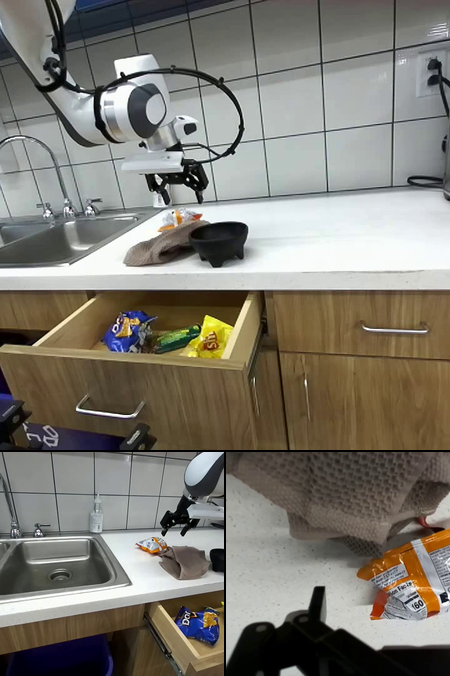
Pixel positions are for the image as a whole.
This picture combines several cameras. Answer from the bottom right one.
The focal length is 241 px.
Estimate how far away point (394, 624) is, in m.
0.346
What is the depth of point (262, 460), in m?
0.141
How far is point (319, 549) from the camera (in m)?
0.244
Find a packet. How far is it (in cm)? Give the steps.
Pixel: (418, 579)
Opposite edges: (413, 540), (437, 614)
Apparent size = √((437 − 413)² + (614 − 540)²) = 78 px
Real size ≈ 7.8 cm
Depth = focal length × real size / apparent size = 241 × 7.8 / 78 = 24.1 cm
